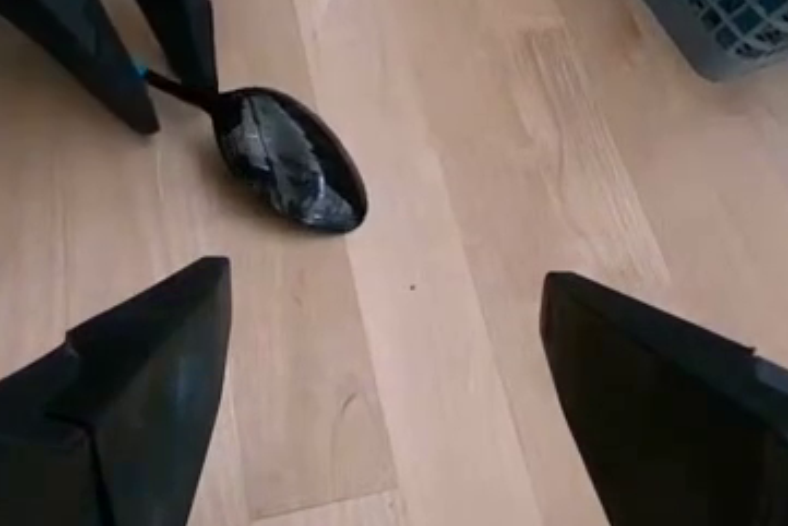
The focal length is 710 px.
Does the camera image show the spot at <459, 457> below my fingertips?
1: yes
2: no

1

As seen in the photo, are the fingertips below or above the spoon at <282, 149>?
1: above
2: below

2

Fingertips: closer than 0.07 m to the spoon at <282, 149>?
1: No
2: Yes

1

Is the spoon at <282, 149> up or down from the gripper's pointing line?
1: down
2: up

1

